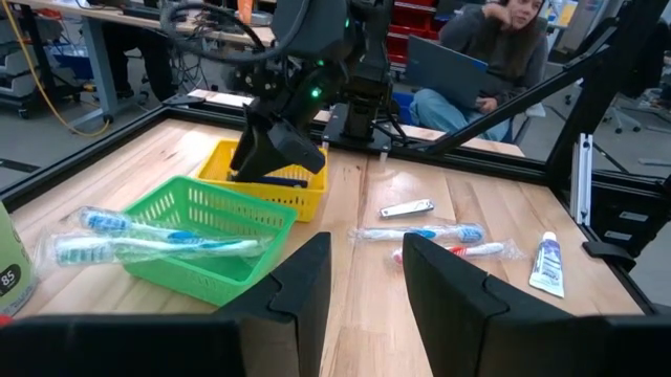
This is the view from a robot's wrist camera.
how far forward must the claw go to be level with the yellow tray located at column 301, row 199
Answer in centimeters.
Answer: 28.1 cm
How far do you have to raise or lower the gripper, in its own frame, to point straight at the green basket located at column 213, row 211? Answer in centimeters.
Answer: 9.8 cm down
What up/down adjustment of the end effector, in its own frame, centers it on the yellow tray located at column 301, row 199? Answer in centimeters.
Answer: 9.2 cm down
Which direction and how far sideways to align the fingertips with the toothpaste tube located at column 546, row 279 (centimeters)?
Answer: 23.4 cm to the right
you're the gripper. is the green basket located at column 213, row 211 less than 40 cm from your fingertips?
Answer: yes
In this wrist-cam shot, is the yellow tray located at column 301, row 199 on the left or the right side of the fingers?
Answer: left
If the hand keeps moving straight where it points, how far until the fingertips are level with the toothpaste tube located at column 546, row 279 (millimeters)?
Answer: 241 mm
